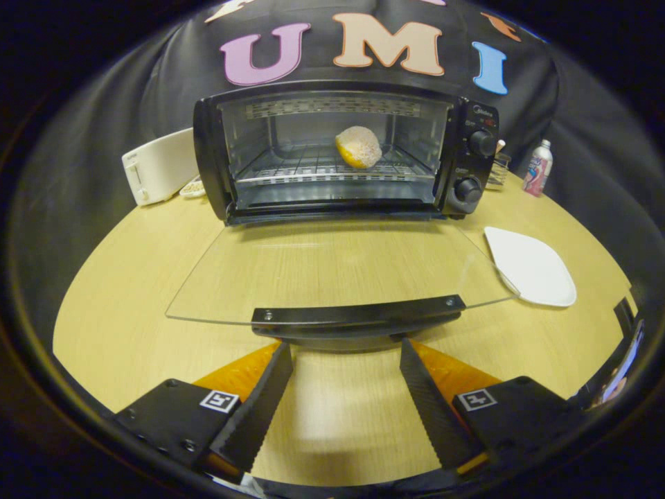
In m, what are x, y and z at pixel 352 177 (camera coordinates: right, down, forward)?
(0.023, -0.101, 0.263)

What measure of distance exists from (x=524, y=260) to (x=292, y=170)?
33.8cm

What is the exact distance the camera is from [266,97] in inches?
6.86

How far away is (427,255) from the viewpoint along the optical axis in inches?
9.23

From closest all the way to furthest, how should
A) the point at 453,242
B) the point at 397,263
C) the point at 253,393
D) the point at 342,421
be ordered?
the point at 253,393 < the point at 342,421 < the point at 397,263 < the point at 453,242

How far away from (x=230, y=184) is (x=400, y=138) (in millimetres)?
294

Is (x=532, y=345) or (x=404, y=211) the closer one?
(x=532, y=345)

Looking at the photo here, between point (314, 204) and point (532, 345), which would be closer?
point (532, 345)

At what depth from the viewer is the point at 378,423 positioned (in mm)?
96

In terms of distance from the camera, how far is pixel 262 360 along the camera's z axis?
113mm

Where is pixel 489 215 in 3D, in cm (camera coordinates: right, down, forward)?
(27.0, -7.1, 32.2)

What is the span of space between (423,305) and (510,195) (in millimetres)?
509

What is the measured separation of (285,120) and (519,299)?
468 mm

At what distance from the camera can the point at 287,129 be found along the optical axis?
36.3cm

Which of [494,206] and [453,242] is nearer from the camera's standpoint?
[453,242]

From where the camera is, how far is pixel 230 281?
21.1 cm

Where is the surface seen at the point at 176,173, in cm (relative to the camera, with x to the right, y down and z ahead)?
(-36.2, -20.3, 40.4)

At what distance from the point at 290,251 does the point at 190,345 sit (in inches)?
6.05

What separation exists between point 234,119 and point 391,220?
0.252 meters

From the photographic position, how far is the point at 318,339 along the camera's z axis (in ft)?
0.423

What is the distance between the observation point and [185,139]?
408 mm

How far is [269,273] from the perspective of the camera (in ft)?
0.722

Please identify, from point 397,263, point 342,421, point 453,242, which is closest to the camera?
point 342,421
